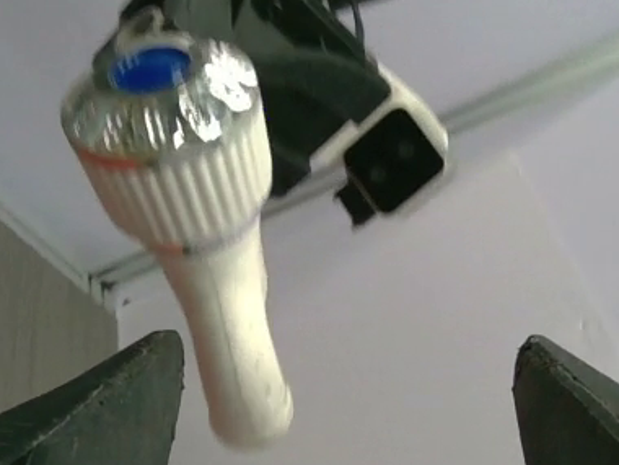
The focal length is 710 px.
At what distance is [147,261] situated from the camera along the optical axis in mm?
1040

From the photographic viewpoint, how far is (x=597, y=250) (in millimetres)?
789

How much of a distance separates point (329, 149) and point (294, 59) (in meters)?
0.08

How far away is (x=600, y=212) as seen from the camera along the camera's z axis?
0.81m

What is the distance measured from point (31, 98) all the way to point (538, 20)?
24.63 inches

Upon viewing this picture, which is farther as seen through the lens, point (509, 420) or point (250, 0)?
point (509, 420)

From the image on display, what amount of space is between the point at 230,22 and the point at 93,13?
0.60 m

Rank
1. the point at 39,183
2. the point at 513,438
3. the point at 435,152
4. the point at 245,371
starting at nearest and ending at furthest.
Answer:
the point at 245,371, the point at 435,152, the point at 513,438, the point at 39,183

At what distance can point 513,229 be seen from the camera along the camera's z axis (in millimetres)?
850

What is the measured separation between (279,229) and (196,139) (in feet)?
2.88

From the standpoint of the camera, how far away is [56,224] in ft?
3.23

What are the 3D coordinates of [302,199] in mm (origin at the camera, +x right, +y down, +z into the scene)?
(-8, -45, 1007)

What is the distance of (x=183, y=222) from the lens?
13.6 cm

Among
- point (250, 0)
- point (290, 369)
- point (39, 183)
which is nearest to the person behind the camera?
point (250, 0)

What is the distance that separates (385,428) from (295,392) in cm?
12.4

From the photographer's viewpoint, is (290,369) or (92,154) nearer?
(92,154)

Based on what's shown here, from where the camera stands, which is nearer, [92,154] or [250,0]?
[92,154]

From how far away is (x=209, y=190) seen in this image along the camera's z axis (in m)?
0.13

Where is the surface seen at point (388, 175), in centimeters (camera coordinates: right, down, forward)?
(3.8, -2.7, 33.7)

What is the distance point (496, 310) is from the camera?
0.80 meters

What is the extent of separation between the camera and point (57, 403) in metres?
0.10

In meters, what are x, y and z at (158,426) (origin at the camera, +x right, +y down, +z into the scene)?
(-0.028, 0.037, 0.133)

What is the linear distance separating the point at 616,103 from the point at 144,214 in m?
0.90
